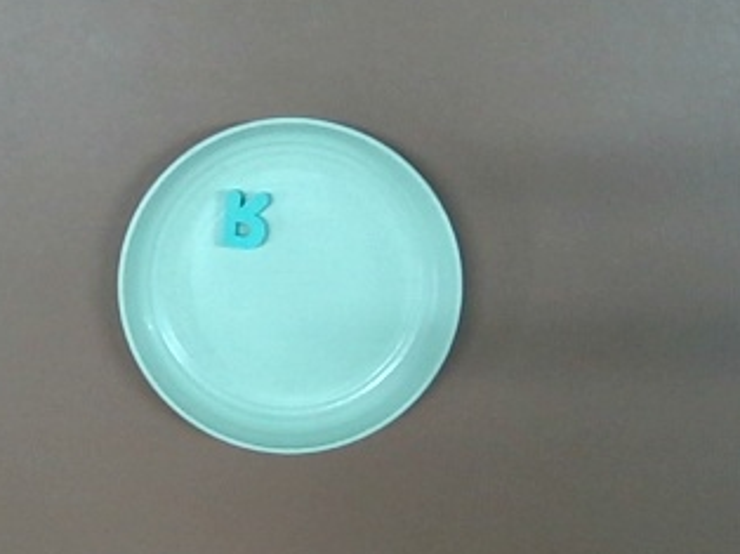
Question: Using clock directions with 12 straight ahead, is the teal letter nearer 9 o'clock or 3 o'clock for someone in front of the camera facing it?
Answer: 3 o'clock.

Question: The teal letter would fall on which page of a book spread, left or right, if the image is printed mirrored?
Answer: Right.

